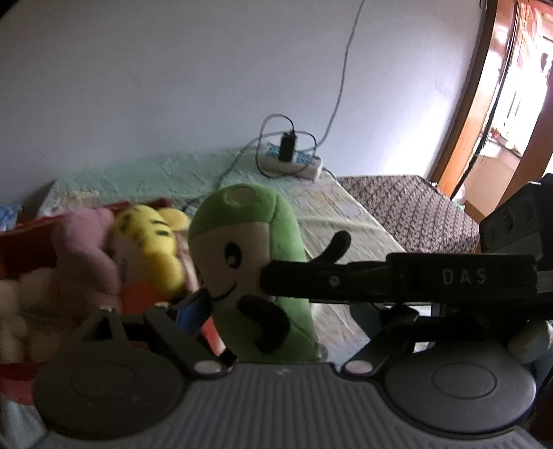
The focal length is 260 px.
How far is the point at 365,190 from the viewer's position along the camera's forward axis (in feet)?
3.073

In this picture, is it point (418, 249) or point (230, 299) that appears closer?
point (230, 299)

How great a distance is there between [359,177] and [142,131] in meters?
0.818

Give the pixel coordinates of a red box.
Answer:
(31, 238)

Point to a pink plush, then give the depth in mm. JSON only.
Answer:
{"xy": [86, 249], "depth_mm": 180}

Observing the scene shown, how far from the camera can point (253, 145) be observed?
72.7cm

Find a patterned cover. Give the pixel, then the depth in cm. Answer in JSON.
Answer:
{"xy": [414, 207], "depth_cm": 92.5}

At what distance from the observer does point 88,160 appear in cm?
50.8

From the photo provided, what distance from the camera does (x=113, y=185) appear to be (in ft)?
1.606

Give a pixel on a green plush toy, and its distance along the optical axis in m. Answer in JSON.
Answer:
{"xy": [255, 276], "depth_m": 0.115}

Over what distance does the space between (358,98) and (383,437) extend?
912mm

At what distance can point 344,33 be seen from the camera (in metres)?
0.584

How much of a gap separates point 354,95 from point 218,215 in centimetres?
82.1

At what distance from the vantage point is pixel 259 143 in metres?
0.730

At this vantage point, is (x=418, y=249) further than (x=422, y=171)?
No

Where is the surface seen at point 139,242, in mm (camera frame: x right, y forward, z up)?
(-131, 202, -10)

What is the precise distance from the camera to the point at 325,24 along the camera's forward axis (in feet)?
1.790

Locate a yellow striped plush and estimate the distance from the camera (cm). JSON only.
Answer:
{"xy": [148, 238], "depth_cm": 20.5}

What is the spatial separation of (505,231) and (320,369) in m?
0.193

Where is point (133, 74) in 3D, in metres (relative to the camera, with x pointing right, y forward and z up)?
(-0.357, 0.439, 0.367)

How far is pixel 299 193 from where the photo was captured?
588 mm

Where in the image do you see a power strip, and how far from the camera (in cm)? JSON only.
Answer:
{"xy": [293, 161], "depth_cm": 64.0}

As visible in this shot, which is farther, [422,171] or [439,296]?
[422,171]
